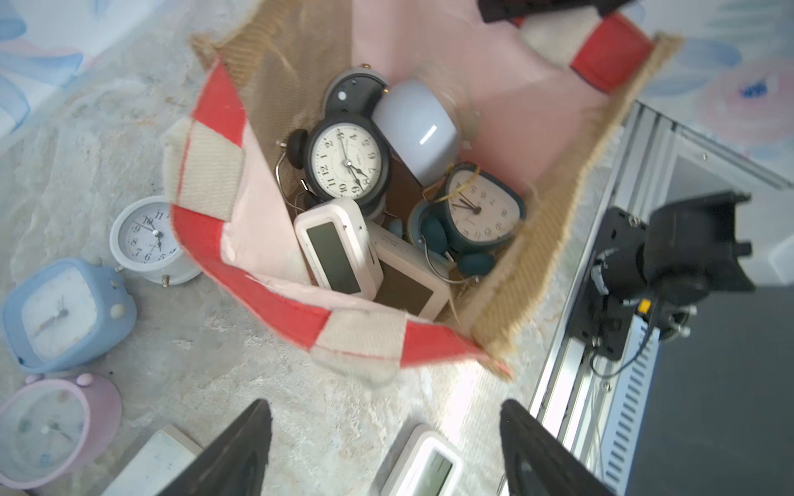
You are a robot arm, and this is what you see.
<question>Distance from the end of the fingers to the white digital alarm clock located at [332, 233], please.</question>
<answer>15.6 cm.</answer>
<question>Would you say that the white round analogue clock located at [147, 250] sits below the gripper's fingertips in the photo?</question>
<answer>No.</answer>
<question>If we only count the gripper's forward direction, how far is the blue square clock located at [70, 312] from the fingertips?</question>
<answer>15.7 cm.</answer>
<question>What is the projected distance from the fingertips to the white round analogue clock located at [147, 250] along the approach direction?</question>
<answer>19.8 cm.</answer>
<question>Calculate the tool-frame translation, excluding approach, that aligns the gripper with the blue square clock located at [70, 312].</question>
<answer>Left 31.7 cm / down 8.6 cm.</answer>
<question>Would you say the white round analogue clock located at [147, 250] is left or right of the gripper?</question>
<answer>Left.</answer>
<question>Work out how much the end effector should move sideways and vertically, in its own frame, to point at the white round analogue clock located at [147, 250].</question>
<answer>Left 25.6 cm / down 4.3 cm.</answer>
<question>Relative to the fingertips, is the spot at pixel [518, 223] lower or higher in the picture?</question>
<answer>Higher.</answer>
